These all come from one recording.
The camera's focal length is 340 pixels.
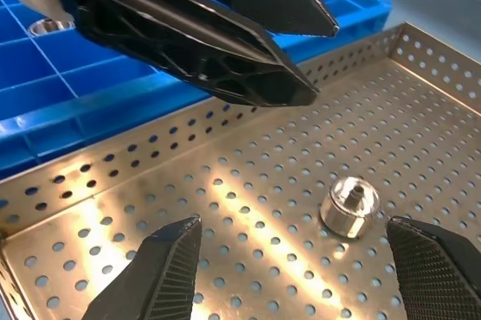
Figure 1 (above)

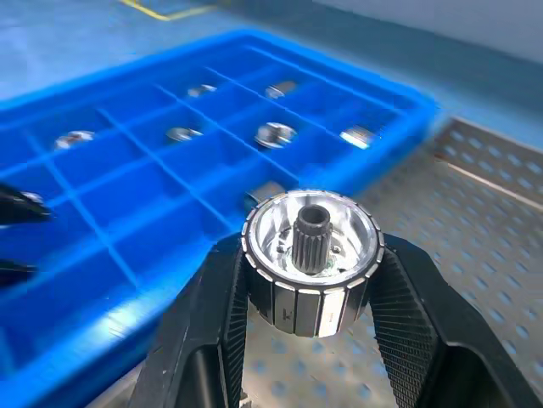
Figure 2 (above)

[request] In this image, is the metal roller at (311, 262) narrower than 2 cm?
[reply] No
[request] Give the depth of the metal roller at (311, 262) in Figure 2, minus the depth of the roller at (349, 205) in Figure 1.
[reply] -14 cm
